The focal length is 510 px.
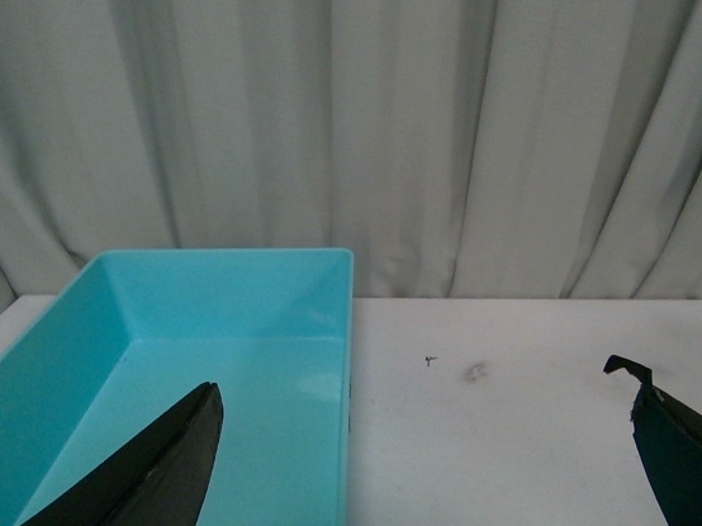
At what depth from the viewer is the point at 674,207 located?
0.510 m

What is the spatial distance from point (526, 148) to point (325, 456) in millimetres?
326

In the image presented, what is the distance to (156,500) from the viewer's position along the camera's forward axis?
0.076 m

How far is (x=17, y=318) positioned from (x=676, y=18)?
71.3cm

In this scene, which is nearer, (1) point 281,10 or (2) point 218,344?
(1) point 281,10

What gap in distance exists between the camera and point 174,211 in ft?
1.712

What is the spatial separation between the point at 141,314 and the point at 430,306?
309mm

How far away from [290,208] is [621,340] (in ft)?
1.226

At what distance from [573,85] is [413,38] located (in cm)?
14.5

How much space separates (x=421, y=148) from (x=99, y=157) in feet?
0.987

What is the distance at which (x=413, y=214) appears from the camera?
0.516 meters

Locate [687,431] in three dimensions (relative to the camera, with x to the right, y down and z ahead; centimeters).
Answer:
(5.6, 2.8, 8.0)

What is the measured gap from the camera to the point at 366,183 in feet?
1.624

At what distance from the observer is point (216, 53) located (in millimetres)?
431

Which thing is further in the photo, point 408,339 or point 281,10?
point 408,339

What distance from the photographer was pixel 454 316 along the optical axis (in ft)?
1.841

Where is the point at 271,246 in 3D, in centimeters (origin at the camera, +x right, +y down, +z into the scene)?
(-8.4, -1.7, 54.5)

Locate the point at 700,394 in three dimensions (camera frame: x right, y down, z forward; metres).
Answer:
(0.326, 0.123, 0.451)

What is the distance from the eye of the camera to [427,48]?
423 millimetres

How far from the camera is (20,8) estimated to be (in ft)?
1.384
